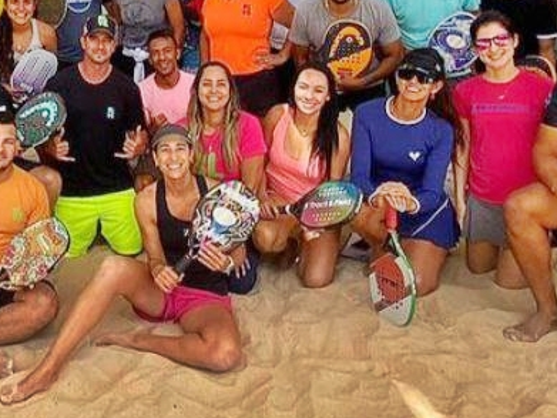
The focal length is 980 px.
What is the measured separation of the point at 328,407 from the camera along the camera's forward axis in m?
3.97

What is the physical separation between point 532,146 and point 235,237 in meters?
1.56

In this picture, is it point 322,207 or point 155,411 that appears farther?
point 322,207

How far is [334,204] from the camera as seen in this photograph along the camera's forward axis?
15.1 ft

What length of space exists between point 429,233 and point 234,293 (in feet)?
3.39

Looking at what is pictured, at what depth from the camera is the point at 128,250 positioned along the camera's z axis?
5095mm

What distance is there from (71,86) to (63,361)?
1635 millimetres

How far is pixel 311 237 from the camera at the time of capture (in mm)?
5130

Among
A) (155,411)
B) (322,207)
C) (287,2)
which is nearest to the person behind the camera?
(155,411)

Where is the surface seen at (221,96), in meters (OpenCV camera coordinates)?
(-0.29, -0.56, 4.94)

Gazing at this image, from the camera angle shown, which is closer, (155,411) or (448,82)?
(155,411)

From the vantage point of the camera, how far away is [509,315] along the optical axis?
190 inches

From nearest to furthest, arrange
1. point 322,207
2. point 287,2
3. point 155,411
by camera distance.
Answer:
point 155,411 → point 322,207 → point 287,2

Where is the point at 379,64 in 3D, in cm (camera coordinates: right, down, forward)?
(56, -83, 577)

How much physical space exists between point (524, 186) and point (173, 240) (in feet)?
5.50

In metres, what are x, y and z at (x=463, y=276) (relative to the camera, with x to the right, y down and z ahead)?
(0.92, 0.33, 5.34)

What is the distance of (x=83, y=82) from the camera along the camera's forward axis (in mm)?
5058

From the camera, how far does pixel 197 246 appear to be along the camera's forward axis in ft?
14.0

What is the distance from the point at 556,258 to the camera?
5672mm

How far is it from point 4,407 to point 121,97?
6.08 ft

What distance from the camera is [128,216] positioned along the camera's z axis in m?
5.12

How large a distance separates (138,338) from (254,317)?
64cm
